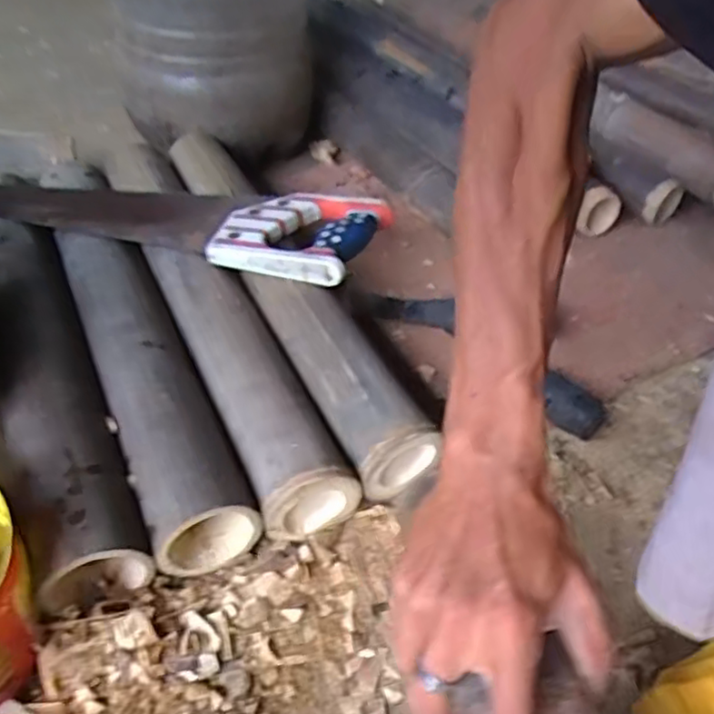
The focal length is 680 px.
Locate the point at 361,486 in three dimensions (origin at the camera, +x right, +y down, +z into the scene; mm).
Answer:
(4, 93, 489)

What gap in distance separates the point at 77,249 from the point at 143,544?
0.329 m

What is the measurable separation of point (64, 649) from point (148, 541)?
0.265 ft

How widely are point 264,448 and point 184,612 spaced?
0.120m

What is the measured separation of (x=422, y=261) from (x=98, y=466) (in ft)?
1.352

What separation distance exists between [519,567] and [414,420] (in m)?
0.204

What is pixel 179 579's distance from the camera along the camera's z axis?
0.474 m

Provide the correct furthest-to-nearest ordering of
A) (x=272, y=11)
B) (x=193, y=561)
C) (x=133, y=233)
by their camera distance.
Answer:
1. (x=272, y=11)
2. (x=133, y=233)
3. (x=193, y=561)

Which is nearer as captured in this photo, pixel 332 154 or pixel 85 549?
pixel 85 549

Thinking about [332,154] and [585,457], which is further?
[332,154]

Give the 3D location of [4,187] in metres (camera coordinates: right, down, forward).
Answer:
(-0.381, -0.183, 0.739)

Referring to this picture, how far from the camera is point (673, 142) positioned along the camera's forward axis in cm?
77.5

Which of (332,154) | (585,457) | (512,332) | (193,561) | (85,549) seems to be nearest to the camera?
(512,332)

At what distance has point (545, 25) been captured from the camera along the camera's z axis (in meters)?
0.317

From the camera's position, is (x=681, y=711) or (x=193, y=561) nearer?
(x=681, y=711)

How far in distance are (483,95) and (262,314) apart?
30.7 centimetres

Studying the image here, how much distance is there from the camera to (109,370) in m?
0.543

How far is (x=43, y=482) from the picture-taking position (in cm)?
44.4

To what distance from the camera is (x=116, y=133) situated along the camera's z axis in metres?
0.975

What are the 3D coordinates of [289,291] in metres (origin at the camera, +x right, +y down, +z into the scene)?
(-0.060, -0.058, 0.602)

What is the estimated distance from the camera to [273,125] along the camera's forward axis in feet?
2.823

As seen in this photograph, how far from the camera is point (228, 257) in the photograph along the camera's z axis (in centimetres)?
61.0

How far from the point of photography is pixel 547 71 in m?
0.316
